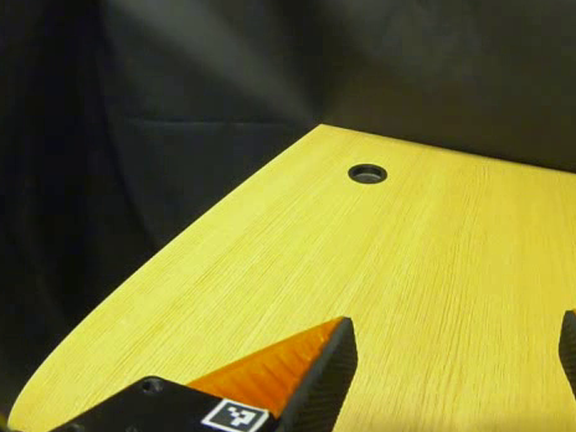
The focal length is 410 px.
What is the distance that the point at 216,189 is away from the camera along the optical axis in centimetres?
70.0

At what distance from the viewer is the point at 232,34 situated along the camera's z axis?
21.22 inches

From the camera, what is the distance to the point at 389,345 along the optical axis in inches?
11.68

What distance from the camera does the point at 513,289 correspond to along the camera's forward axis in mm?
329

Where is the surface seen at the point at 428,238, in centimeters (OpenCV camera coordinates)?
(14.7, 3.0, 40.3)

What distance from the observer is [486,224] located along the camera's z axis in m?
0.416

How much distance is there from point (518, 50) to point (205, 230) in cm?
46.6

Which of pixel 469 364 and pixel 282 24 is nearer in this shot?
pixel 469 364

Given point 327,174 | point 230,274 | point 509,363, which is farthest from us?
point 327,174

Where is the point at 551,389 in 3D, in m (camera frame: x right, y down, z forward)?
(0.180, 0.166, 0.234)

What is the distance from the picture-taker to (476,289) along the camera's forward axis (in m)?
0.336

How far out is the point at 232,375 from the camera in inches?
4.68

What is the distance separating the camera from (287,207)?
455 mm

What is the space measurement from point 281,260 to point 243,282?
1.87 inches

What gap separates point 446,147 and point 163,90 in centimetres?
46.7

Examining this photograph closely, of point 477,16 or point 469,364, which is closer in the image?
point 469,364

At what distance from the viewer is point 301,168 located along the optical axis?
20.84 inches

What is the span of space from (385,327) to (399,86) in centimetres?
39.2

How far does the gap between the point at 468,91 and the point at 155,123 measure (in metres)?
0.502

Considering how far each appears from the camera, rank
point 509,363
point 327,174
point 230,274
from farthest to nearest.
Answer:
1. point 327,174
2. point 230,274
3. point 509,363

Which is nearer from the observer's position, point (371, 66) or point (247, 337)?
point (247, 337)

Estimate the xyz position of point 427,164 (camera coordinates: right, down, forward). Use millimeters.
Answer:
(197, -82, 532)

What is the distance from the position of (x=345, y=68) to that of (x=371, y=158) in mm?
156
